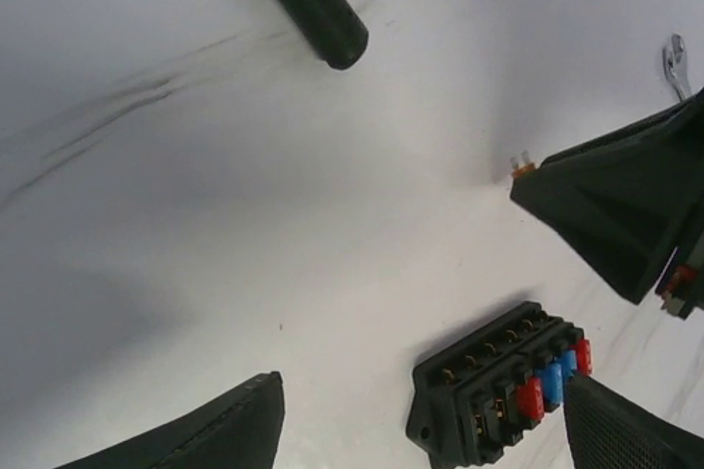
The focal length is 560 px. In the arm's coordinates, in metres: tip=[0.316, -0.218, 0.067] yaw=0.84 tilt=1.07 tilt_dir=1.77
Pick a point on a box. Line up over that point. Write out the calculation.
Box: at (496, 390)
Going straight down, the gripper lands at: (273, 352)
Error right in the image ~ 0.090 m
Error up in the image ~ -0.024 m
Image right, in the arm's axes = (cos(yaw), sin(yaw)) = (cos(0.84), sin(0.84)) = (0.667, 0.745)
Image up, in the arm's axes = (-sin(yaw), cos(yaw)) = (-0.745, 0.667)
Move = error right * image right + error up * image up = 0.090 * (0.667, 0.745) + (-0.024) * (-0.745, 0.667) = (0.078, 0.051) m
New position = tip + move = (0.316, -0.218) + (0.078, 0.051) = (0.394, -0.167) m
Distance to move = sqrt(0.078**2 + 0.051**2) = 0.093 m
Already lined up (within 0.02 m)? 0.093 >= 0.02, so no
